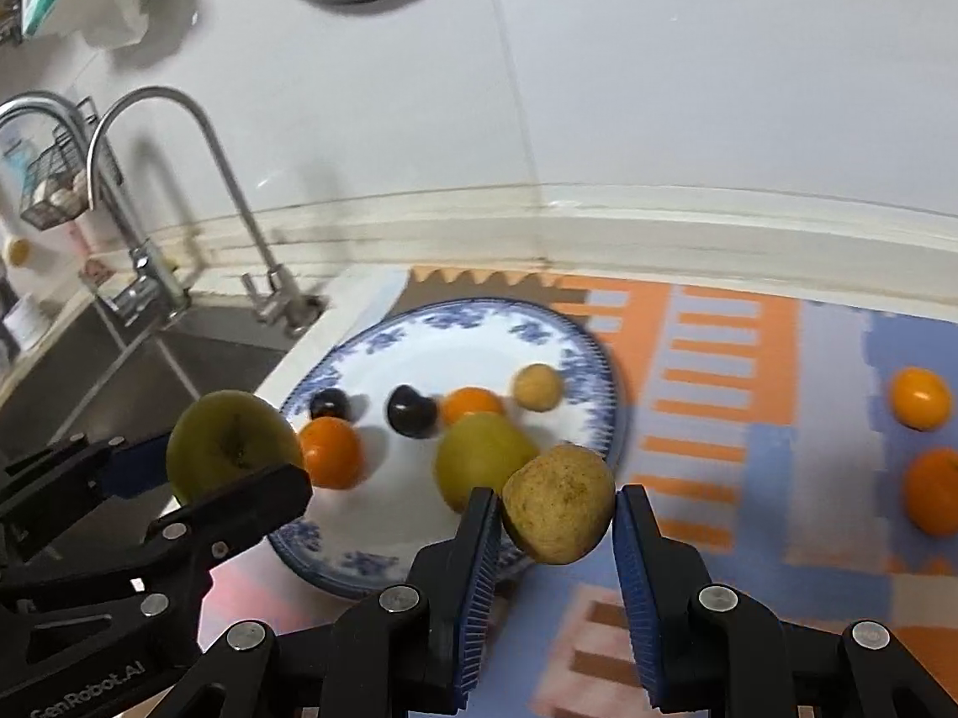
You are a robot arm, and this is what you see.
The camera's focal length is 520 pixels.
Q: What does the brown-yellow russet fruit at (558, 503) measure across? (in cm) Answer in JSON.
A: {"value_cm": 2.7}
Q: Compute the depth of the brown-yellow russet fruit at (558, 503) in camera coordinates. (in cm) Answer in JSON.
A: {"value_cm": 11.1}
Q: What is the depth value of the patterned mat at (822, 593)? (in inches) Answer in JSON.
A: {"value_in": 7.2}
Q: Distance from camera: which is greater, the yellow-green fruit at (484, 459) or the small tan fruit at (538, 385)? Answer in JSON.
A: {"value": "small tan fruit"}
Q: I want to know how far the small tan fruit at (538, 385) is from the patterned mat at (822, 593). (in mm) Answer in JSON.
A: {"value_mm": 175}
